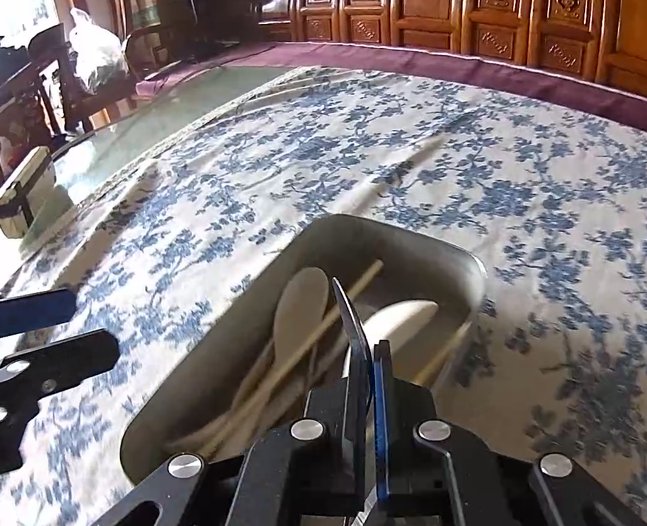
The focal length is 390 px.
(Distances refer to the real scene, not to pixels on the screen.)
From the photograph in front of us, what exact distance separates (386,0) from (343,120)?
982 mm

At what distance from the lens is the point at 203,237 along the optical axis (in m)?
0.361

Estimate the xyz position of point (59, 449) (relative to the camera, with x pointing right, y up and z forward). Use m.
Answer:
(-0.201, -0.136, 0.216)

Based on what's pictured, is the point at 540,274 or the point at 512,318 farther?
the point at 540,274

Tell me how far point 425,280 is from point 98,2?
218.5 centimetres

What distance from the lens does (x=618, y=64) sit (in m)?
0.758

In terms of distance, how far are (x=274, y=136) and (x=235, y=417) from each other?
0.386m

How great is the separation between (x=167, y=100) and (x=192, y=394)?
72.9cm

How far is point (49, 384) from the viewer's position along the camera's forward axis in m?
0.111

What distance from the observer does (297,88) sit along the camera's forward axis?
59.9cm

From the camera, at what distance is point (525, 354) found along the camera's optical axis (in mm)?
219

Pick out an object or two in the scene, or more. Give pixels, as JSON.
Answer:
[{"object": "thin dark blade", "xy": [350, 318]}]

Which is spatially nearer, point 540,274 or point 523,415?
point 523,415

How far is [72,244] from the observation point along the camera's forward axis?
1.310ft

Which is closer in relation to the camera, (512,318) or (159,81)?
(512,318)

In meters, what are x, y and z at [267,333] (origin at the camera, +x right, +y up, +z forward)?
(-0.037, -0.046, 0.249)

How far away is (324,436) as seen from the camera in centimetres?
7.8

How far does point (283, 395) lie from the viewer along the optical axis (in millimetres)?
219
